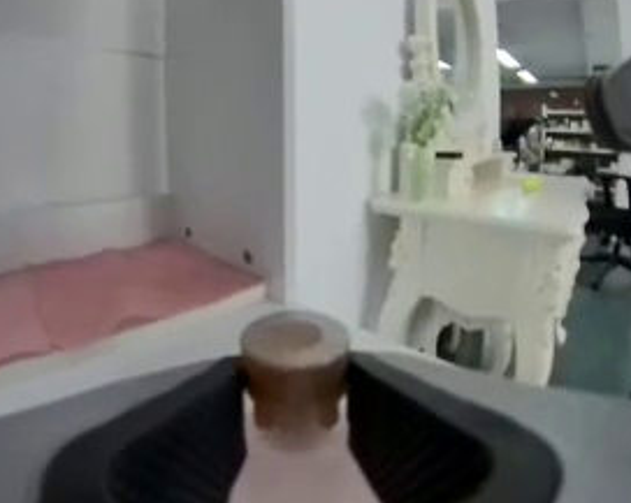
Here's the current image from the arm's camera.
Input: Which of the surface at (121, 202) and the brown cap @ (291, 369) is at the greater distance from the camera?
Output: the surface at (121, 202)
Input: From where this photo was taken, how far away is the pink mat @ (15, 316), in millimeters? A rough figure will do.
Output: 225 millimeters
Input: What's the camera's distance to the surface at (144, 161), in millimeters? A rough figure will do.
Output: 400 millimeters
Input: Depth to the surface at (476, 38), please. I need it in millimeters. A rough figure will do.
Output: 1099 millimeters
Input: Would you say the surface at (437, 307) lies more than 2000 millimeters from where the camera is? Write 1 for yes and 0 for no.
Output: 0
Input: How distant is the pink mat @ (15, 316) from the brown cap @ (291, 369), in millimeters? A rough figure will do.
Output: 262 millimeters
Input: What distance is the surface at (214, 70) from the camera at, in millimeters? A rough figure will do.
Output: 316 millimeters
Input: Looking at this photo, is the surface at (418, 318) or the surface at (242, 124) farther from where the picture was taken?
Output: the surface at (418, 318)
